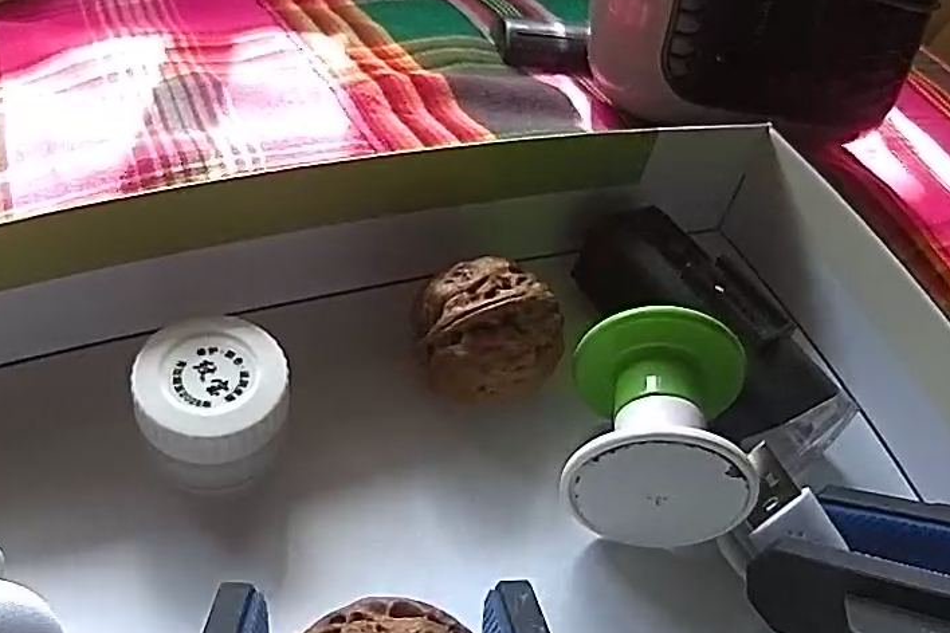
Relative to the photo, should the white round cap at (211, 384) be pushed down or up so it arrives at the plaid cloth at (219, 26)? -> up
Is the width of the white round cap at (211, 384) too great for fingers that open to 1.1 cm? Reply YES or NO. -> YES
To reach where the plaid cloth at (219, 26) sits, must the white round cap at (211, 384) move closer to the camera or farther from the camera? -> farther
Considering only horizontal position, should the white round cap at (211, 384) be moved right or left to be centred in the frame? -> right
